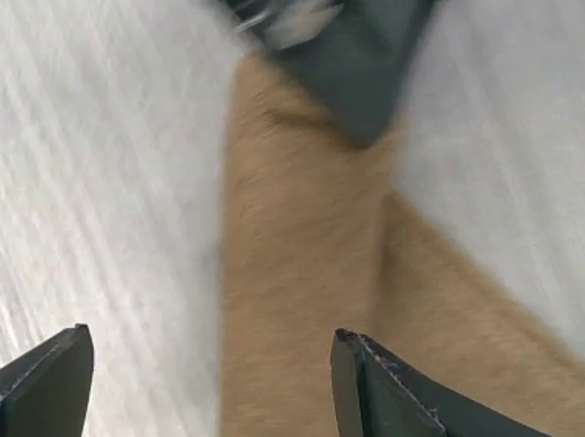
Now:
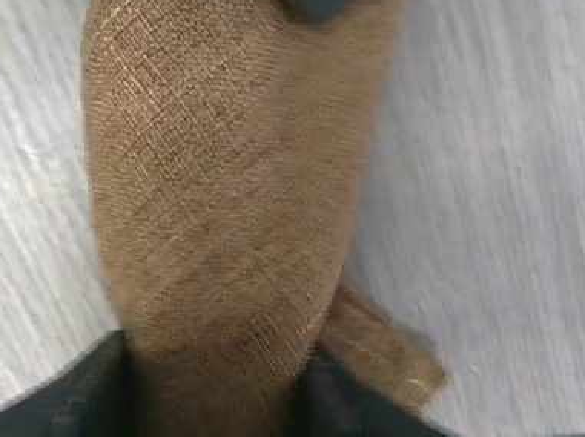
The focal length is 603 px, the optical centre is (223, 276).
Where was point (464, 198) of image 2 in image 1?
[500, 281]
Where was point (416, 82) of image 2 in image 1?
[460, 206]
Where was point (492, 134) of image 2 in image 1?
[515, 237]
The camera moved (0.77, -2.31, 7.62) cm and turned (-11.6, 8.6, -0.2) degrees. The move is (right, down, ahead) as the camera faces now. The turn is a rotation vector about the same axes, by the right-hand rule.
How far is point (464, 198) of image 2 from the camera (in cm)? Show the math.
Match in image 1: (500, 281)
Lens distortion: small
Without the rotation = (500, 281) rotated by (11.6, -8.6, 0.2) degrees = (401, 161)
Parallax in x = 401 - 464 = -63 px
Pixels from centre = 401 - 223 = 178 px
Depth = (focal length * move right - pixels from centre * move ahead) / parallax = (603 * 0.77 - 178 * 7.62) / (-63) = (464.31 - 1356.36) / (-63) = -892.05 / (-63) = 14.2 cm
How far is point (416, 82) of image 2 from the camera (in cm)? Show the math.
Match in image 1: (460, 206)
Lens distortion: small
Without the rotation = (460, 206) rotated by (11.6, -8.6, 0.2) degrees = (369, 84)
Parallax in x = 369 - 416 = -47 px
Pixels from centre = 369 - 223 = 146 px
Depth = (focal length * move right - pixels from centre * move ahead) / parallax = (603 * 0.77 - 146 * 7.62) / (-47) = (464.31 - 1112.52) / (-47) = -648.21 / (-47) = 13.8 cm
